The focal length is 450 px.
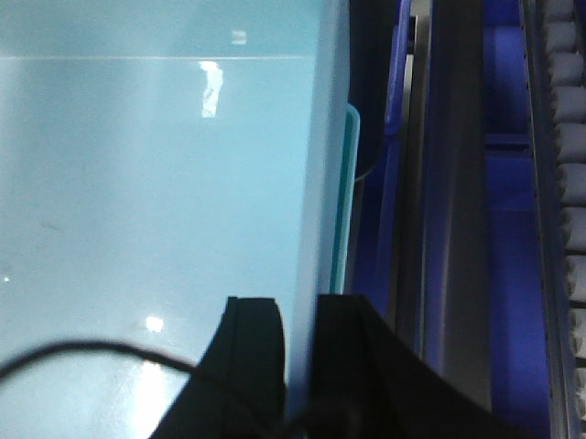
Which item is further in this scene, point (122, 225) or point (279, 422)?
point (122, 225)

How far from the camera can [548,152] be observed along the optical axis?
362 mm

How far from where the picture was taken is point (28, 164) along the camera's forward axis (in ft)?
0.758

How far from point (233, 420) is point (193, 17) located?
19.2cm

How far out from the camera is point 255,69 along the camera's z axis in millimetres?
231

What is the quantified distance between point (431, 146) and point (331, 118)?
23.6 centimetres

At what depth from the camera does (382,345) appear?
0.297ft

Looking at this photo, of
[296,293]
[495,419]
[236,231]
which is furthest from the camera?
[236,231]

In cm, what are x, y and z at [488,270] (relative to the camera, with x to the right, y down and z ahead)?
(12.8, 4.3, 30.2)

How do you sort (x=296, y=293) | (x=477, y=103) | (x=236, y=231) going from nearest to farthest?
(x=296, y=293), (x=236, y=231), (x=477, y=103)

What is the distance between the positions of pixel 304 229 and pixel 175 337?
129 mm

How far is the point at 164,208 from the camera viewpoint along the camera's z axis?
22.0 centimetres

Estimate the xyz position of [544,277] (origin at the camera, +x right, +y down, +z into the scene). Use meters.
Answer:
(0.176, 0.051, 0.324)

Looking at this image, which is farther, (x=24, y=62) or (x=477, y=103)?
(x=477, y=103)

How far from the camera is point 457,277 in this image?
297 mm

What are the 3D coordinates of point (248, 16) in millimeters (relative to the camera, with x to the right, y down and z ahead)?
(-21, -86, 210)

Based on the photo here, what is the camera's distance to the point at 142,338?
21.9 centimetres

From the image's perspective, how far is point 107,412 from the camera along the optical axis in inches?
8.60

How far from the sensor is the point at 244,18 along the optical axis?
21.1 cm

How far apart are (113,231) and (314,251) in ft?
0.477

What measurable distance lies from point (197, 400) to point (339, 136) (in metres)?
0.099

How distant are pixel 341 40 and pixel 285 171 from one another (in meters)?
0.094

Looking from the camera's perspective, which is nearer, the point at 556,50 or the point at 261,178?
the point at 261,178
